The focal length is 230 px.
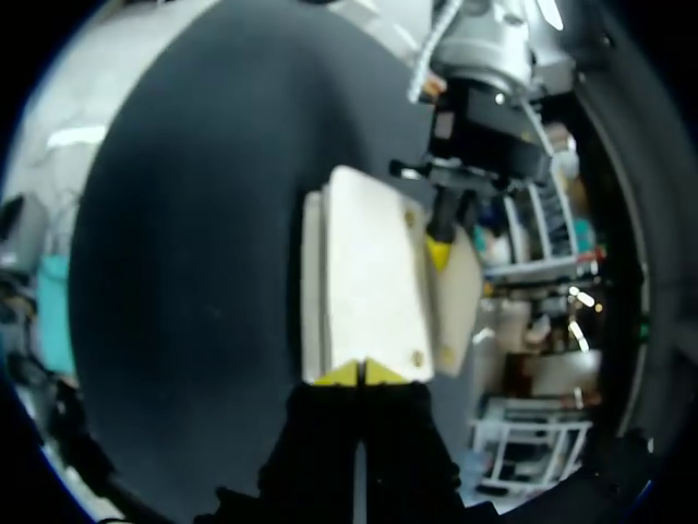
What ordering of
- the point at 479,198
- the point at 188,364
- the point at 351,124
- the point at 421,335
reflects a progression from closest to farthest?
the point at 188,364 → the point at 479,198 → the point at 421,335 → the point at 351,124

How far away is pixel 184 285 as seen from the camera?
0.14m

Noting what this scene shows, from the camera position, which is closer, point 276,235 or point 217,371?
point 217,371

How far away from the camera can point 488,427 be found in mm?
2613

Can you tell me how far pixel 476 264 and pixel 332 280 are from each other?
0.13 m

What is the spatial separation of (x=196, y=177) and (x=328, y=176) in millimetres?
152

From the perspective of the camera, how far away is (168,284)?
0.13 meters

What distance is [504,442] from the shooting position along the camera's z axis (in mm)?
2263

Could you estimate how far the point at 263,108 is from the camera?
0.651 ft

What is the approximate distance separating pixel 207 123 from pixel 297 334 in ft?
0.73

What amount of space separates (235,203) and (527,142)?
0.849ft

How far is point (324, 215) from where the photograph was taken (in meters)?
0.20

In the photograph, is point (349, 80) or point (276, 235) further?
point (349, 80)

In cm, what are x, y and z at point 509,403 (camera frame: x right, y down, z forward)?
(218.8, 191.5, 245.1)

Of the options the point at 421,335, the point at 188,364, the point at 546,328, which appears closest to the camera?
the point at 188,364

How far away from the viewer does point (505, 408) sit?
96.81 inches

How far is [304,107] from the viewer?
0.794 ft

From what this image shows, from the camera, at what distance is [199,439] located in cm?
11.4

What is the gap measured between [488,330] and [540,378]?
138.1 cm

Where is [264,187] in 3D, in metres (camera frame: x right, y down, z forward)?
(-0.089, -0.079, 0.197)

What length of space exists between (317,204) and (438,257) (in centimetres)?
13.2

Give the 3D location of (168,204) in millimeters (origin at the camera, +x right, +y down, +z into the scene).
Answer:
(-149, -52, 131)

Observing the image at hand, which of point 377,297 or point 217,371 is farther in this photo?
point 377,297
